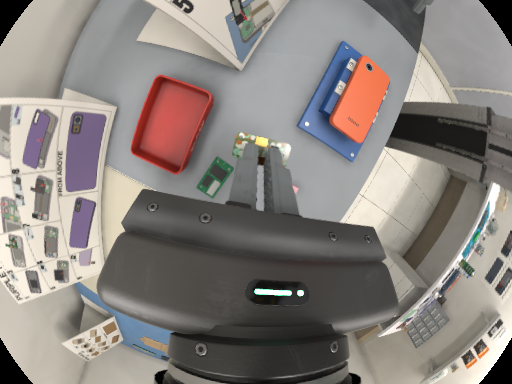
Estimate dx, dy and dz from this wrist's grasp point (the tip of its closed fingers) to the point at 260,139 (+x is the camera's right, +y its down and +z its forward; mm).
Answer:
(0, -14, -2)

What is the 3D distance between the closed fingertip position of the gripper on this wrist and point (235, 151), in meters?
0.022

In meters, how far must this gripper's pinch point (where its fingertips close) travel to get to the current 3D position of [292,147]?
0.116

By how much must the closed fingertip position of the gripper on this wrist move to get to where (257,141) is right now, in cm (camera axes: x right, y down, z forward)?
(-0.3, -1.2, -0.1)

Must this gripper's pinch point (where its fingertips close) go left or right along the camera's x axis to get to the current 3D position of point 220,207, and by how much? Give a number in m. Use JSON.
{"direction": "left", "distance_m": 0.017}

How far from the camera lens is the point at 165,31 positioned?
16.4 centimetres

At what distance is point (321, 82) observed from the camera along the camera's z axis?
20.6 cm

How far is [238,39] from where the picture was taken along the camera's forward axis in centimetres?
15.7

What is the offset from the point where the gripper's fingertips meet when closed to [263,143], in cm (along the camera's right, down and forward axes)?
(0.2, -1.0, -0.1)

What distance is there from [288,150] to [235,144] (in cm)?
4.7

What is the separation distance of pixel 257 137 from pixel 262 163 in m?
0.023

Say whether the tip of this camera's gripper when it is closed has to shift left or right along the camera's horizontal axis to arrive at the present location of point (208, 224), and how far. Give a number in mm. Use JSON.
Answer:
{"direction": "left", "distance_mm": 20}

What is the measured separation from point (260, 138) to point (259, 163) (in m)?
0.022

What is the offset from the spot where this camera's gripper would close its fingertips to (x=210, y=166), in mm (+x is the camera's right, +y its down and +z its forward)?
(-71, -6, 102)

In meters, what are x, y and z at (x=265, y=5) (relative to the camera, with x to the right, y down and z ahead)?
(0.012, -0.242, 0.138)

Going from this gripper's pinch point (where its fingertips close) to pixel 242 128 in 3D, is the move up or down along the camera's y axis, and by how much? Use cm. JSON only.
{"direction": "up", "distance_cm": 5.7}

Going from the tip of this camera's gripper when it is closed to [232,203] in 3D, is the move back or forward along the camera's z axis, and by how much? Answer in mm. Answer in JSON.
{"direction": "back", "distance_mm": 68}

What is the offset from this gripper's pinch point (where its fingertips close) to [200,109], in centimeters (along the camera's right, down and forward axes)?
(-8.0, -8.2, 6.8)

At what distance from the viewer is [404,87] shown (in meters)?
0.209

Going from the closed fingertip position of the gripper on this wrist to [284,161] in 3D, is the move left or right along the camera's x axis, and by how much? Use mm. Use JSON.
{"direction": "right", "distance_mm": 21}
